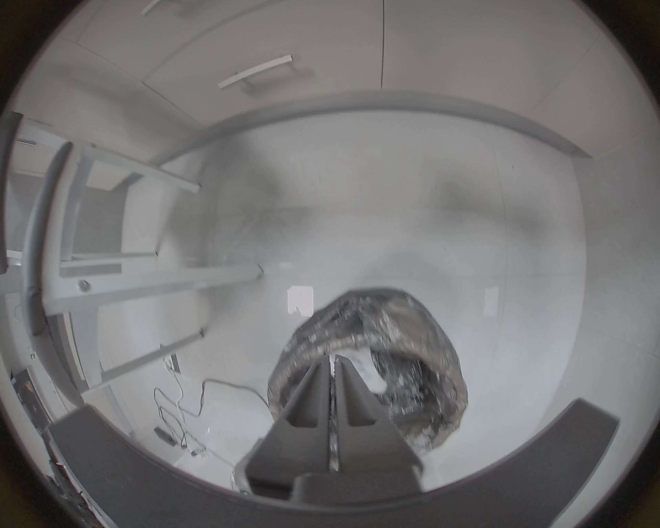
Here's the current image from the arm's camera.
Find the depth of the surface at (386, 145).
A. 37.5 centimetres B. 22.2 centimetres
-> A. 37.5 centimetres
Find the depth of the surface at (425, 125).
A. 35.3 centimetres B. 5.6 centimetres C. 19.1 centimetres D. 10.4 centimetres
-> A. 35.3 centimetres
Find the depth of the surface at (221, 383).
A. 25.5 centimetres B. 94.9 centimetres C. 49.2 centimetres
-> C. 49.2 centimetres
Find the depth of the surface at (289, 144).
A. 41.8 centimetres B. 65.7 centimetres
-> A. 41.8 centimetres
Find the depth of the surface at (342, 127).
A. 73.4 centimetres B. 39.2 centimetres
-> B. 39.2 centimetres
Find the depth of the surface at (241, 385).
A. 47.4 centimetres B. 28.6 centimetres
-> A. 47.4 centimetres
